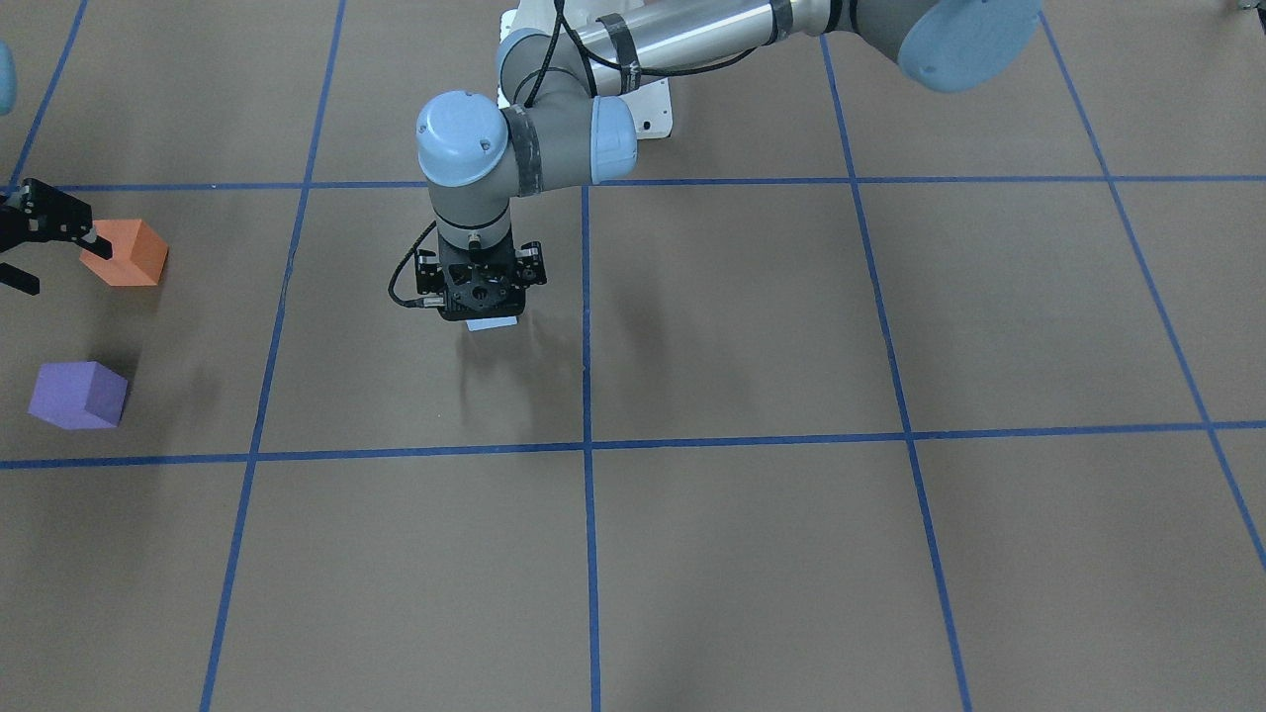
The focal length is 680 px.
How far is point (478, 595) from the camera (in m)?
0.757
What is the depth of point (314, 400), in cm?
84.3
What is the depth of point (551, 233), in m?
0.963
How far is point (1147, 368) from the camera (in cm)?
91.6
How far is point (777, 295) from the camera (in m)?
0.936
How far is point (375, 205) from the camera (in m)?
0.964
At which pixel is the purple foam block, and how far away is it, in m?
(85, 395), 0.774 m
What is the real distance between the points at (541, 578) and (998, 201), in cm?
84.6
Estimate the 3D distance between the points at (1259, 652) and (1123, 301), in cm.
45.4
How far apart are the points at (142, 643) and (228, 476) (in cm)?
18.7
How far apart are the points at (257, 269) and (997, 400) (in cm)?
99.1
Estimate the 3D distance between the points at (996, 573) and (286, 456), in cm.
84.5
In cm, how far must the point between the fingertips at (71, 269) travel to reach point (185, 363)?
16.2
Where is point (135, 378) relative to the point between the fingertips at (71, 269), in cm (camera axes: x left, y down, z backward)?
1.4, 11.9, -11.4
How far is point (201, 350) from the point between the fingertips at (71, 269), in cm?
16.8
